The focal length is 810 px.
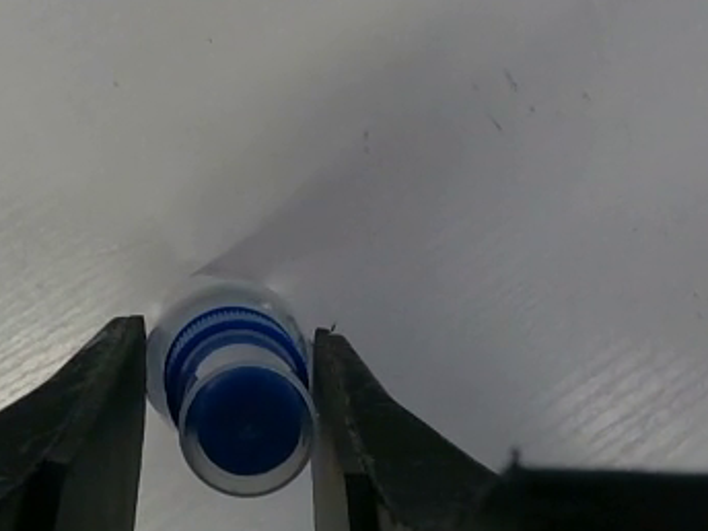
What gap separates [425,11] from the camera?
0.766 ft

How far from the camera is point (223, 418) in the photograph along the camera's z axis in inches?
4.25

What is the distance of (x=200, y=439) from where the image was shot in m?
0.108

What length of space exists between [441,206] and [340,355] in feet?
0.381

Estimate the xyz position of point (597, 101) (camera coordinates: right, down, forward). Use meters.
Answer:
(0.070, -0.048, 0.244)

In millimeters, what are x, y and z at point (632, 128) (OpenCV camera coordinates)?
(81, -40, 246)

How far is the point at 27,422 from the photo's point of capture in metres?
0.092

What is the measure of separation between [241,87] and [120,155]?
0.039 meters

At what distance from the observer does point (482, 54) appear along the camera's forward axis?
23.7cm

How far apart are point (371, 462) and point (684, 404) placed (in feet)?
0.620

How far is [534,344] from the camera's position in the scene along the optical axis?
0.786ft

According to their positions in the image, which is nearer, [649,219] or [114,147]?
[114,147]

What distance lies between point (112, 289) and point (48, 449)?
0.136 meters

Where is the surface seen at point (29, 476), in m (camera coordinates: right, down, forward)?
(-0.032, 0.021, 0.077)

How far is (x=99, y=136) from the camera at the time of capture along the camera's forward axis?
216 mm

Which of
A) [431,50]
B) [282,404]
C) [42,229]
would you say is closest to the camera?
[282,404]

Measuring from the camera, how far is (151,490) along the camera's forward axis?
0.219 m

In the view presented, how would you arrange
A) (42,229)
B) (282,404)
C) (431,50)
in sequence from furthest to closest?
(431,50), (42,229), (282,404)

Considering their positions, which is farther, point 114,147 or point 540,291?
point 540,291

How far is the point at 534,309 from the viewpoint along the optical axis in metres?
0.240

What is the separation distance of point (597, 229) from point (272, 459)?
160 mm

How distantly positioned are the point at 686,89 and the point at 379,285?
0.109 metres

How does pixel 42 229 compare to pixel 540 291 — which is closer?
pixel 42 229
